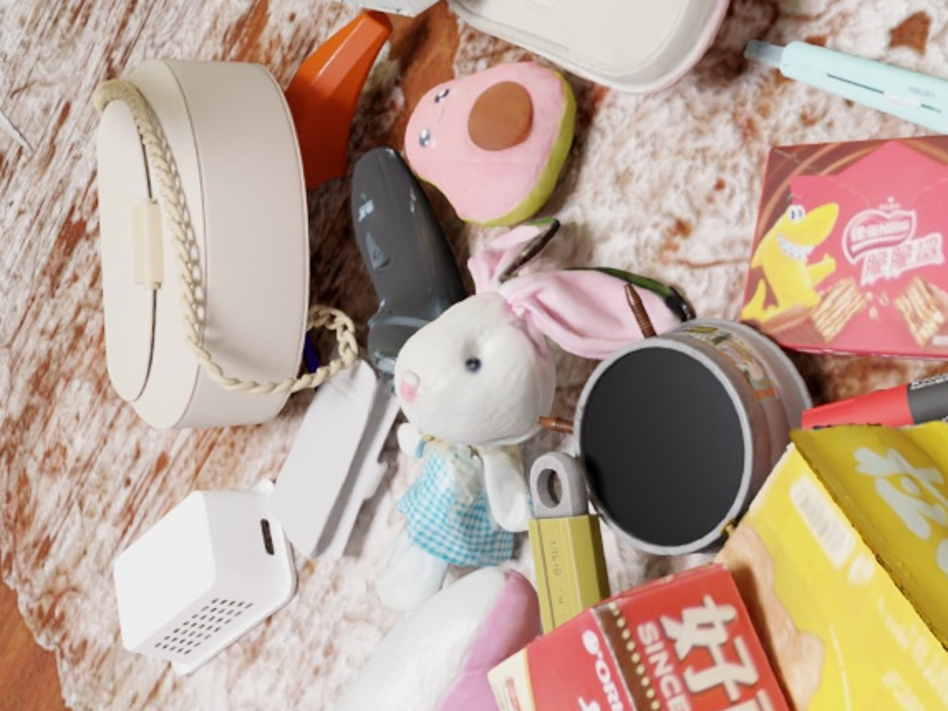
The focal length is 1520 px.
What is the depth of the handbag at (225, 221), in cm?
89.0
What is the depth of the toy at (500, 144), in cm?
79.5
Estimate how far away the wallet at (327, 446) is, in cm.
86.1
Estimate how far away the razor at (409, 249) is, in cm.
81.4
